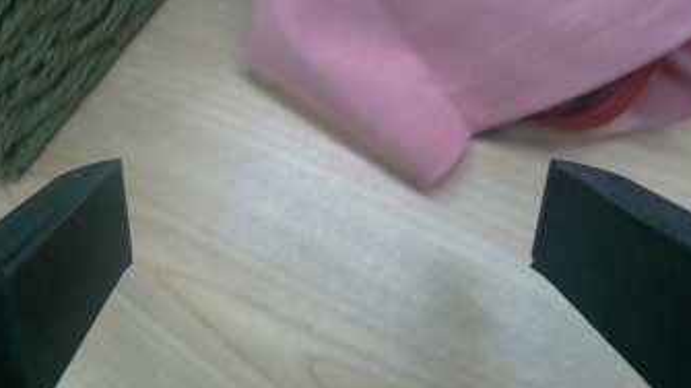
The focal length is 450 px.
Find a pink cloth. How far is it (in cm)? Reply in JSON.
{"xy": [452, 13], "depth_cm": 12.8}
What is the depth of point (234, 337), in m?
0.13
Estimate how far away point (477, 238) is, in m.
0.13
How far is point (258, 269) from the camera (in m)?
0.14
